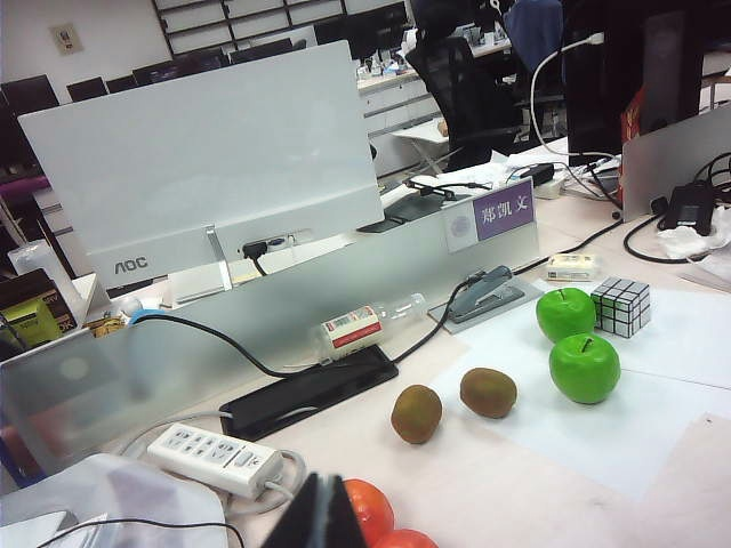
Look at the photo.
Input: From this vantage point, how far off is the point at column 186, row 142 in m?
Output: 0.862 metres
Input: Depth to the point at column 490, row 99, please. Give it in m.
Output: 2.383 metres
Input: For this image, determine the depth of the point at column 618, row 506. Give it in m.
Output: 0.515 metres
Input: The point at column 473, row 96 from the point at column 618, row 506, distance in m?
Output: 2.106 metres
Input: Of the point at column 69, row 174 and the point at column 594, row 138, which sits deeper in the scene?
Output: the point at column 594, row 138
